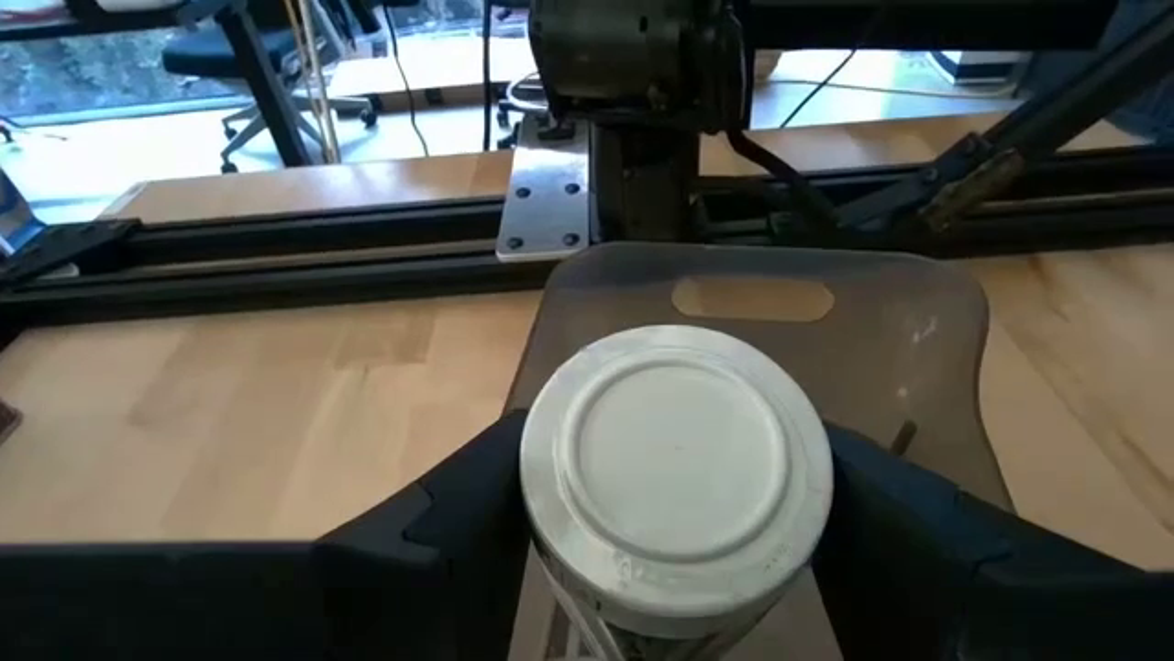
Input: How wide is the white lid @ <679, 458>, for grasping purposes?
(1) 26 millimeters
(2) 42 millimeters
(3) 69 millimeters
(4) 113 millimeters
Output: (2) 42 millimeters
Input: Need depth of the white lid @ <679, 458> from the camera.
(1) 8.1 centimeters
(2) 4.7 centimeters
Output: (1) 8.1 centimeters
